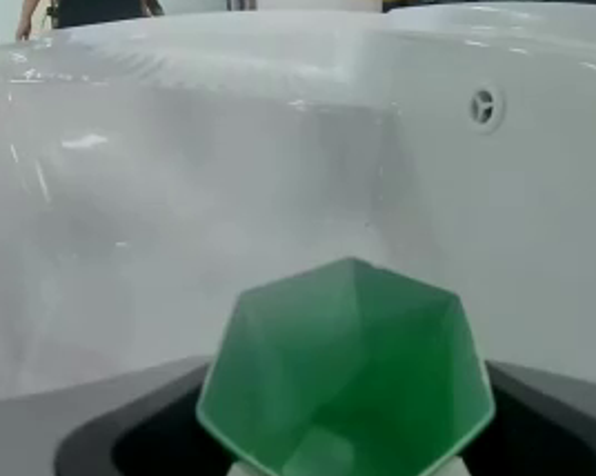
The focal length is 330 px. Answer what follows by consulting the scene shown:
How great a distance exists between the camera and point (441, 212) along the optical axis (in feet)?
0.606

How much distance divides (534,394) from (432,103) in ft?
0.569

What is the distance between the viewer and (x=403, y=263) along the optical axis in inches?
8.78

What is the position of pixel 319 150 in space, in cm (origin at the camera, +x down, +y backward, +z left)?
(-6.5, -24.3, -1.5)

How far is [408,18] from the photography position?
0.360 m

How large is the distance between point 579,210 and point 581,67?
5.6 centimetres

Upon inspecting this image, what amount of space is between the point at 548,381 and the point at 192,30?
465mm

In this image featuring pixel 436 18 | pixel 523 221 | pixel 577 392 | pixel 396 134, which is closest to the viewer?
pixel 577 392

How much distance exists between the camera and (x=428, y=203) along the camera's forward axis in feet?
0.647

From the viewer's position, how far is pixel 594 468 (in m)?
0.045

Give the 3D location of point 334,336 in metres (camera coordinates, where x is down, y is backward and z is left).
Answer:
(0.037, -0.122, -0.013)

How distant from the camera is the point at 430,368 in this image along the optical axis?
0.113 m

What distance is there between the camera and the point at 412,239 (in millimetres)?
214

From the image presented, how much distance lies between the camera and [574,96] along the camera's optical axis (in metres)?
0.094

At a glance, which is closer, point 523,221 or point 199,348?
point 523,221

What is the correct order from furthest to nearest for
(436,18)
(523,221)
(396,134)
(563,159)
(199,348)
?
(436,18) → (396,134) → (199,348) → (523,221) → (563,159)

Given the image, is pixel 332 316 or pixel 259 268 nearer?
pixel 332 316

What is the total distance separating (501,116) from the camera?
13.5 cm

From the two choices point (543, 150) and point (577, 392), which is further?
point (543, 150)

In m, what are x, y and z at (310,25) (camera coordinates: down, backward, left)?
(-0.269, -0.378, -0.009)

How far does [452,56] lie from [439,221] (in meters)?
0.100

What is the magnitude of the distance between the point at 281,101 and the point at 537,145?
0.577 feet

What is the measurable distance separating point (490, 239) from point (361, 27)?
36.0 cm
